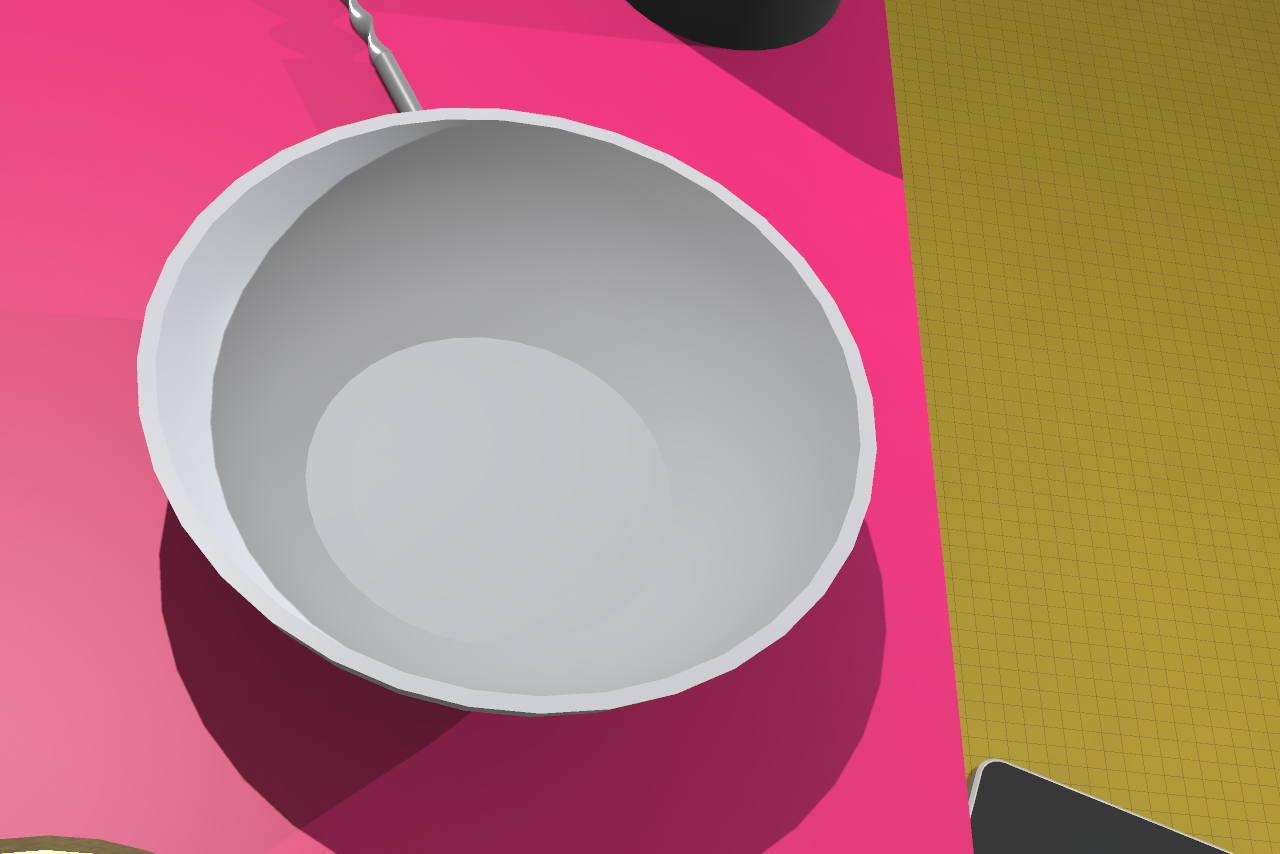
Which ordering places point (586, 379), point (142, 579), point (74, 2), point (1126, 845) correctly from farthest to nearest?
point (1126, 845) > point (74, 2) > point (586, 379) > point (142, 579)

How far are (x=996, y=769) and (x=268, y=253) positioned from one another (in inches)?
20.66

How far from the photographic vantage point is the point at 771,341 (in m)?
0.380

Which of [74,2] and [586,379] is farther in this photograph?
[74,2]

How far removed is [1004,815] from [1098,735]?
0.221ft

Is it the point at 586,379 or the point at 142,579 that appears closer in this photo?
the point at 142,579

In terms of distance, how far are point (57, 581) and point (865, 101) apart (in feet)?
0.703

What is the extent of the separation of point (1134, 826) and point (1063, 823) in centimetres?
3.1

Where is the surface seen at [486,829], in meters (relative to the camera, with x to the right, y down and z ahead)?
(-0.026, 0.068, 0.338)

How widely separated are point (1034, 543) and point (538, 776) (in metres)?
0.585

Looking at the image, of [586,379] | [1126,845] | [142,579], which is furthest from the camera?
[1126,845]

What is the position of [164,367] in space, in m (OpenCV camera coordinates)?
(-0.080, -0.010, 0.338)

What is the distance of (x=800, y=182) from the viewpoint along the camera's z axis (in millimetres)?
441

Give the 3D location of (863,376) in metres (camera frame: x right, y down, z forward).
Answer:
(0.040, -0.009, 0.364)

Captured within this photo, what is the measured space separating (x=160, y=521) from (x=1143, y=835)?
557 millimetres

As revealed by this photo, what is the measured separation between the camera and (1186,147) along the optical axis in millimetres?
1071

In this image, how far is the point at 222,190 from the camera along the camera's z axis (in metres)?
0.407

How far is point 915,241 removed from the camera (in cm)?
99.0

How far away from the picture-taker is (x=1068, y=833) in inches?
31.74

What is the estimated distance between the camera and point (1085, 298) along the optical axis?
3.253 feet

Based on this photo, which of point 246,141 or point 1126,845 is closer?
point 246,141

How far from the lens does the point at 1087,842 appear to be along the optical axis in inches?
31.72

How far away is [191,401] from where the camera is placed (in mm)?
346
